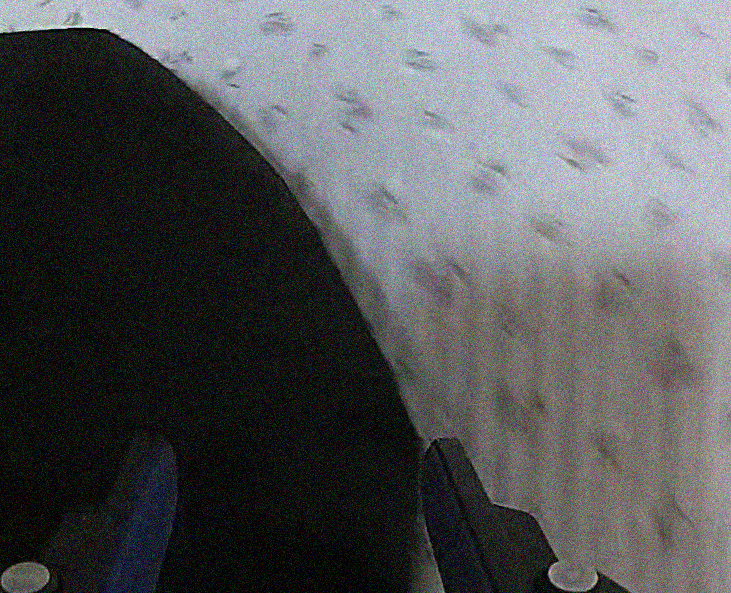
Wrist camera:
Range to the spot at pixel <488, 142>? About 23.1 cm.
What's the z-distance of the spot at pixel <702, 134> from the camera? About 21.5 cm.
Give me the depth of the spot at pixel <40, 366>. About 17.8 cm.
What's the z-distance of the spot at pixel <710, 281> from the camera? About 19.8 cm.
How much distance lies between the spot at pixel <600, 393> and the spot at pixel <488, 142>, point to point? About 9.6 cm.
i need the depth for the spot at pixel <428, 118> About 23.9 cm.
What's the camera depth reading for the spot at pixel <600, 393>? About 19.5 cm.
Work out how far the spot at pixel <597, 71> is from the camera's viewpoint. About 23.2 cm.
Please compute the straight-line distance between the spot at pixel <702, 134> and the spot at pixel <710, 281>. About 5.6 cm.
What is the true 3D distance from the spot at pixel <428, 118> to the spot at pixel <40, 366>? About 15.8 cm.
